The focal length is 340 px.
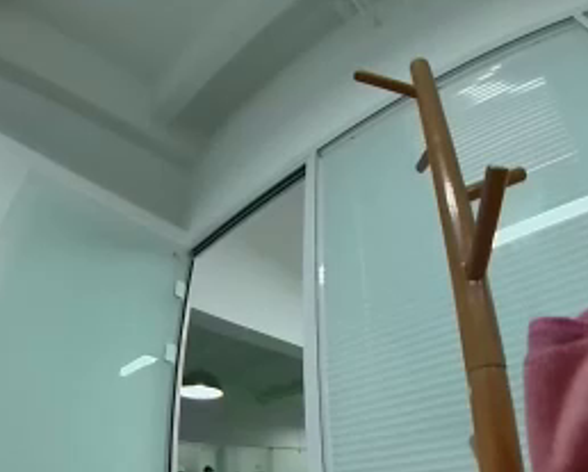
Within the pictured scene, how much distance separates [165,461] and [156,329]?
550 millimetres

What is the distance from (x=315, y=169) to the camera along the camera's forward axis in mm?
1224

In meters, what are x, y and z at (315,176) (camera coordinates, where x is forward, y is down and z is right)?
(1.206, -0.202, 0.070)

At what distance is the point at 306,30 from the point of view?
1.78 metres

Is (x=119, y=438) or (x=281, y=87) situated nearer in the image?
(x=119, y=438)

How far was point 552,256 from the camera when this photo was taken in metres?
0.55

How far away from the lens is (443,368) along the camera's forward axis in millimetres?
610

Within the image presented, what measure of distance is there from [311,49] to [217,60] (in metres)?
0.47

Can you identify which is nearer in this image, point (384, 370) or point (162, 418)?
point (384, 370)

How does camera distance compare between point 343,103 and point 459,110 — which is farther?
point 343,103

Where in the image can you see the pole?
(468, 320)

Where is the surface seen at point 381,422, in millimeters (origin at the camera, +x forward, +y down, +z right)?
(646, 399, 176)

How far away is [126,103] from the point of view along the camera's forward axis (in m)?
2.05

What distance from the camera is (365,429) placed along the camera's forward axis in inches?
26.20

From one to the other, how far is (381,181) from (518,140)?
1.273 feet

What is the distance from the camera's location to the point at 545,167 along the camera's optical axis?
2.108 feet

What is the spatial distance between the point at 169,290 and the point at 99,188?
1.908ft

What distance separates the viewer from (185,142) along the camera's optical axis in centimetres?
221.2
